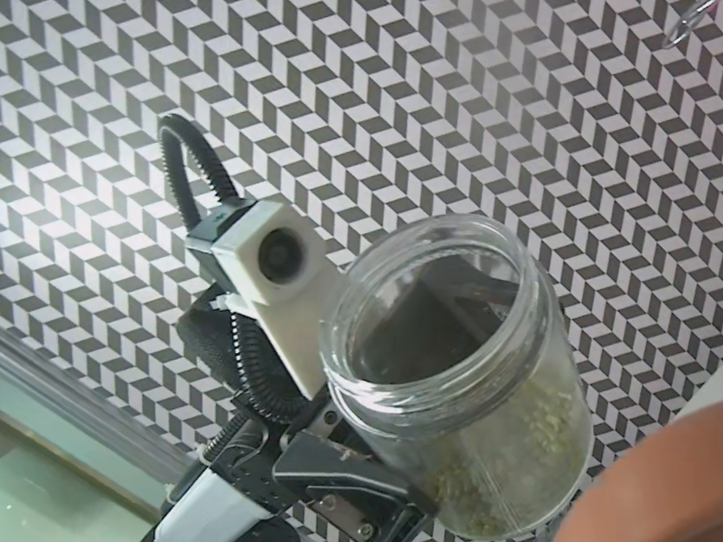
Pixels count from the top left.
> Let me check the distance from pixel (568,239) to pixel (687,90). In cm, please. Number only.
21.4
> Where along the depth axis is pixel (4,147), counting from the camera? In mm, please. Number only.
768
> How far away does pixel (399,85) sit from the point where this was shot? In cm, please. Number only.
67.8
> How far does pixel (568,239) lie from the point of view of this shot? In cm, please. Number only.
69.0
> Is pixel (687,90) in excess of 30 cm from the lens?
Yes.
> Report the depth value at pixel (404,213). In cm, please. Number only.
71.1
